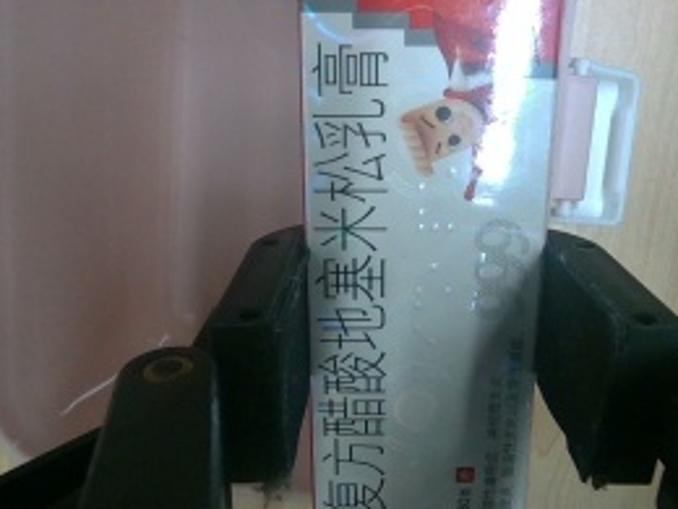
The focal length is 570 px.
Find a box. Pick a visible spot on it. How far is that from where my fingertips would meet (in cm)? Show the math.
Where the fingertips would meet: pixel (421, 288), depth ~ 11.2 cm
Box: pixel (428, 14), depth ~ 8.6 cm
Ahead = object depth - fingertip depth = 8.6 - 11.2 = -2.6 cm
Right of the fingertips ~ -0.1 cm
Down from the fingertips ~ -4.3 cm
Straight-line distance = sqrt(ahead**2 + right**2 + down**2) = sqrt((-2.6)**2 + (-0.1)**2 + (-4.3)**2) = 5.0 cm
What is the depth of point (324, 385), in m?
0.098
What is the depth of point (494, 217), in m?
0.092
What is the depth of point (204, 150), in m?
0.276
